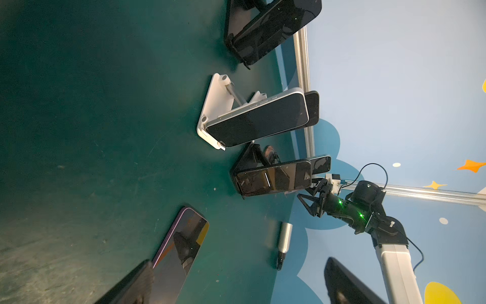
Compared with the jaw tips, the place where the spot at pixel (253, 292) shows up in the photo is lower.
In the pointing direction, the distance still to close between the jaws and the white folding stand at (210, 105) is 0.226 meters.
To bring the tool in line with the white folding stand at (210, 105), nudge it left.
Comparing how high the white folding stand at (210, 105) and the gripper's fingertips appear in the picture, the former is higher.
